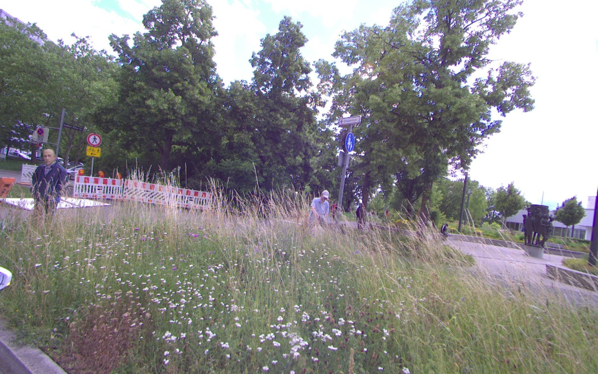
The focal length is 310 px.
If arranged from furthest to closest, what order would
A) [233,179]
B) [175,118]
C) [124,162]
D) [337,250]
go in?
[124,162]
[233,179]
[175,118]
[337,250]

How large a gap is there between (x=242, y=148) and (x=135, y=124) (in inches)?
276

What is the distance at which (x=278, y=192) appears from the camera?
60.0 ft

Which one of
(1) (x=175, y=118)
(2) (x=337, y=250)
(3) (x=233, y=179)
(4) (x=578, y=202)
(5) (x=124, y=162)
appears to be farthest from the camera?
(4) (x=578, y=202)

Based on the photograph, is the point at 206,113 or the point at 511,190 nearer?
the point at 206,113

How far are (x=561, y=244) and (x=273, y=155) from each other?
25159 mm

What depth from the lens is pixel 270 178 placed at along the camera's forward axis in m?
17.9

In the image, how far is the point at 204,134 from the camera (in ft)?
56.7

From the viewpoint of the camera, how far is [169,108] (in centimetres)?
1490

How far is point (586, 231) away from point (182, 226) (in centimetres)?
6086

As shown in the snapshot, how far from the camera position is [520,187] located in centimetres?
3144

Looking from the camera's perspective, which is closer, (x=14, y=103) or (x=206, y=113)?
(x=206, y=113)

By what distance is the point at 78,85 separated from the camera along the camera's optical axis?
29.0 meters

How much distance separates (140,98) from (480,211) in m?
41.7

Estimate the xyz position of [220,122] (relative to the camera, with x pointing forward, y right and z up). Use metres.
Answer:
(19.25, -4.97, 4.41)

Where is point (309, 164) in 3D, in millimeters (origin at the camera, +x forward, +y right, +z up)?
(20154, 574, 1933)

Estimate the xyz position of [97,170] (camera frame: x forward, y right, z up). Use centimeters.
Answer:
(1893, -1250, 147)

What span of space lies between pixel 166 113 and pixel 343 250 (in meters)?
12.4

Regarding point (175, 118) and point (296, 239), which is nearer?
point (296, 239)

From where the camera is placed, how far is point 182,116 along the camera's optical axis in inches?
638

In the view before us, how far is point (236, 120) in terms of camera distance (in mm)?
16920

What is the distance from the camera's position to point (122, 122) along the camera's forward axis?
625 inches

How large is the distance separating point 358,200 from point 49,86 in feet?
129
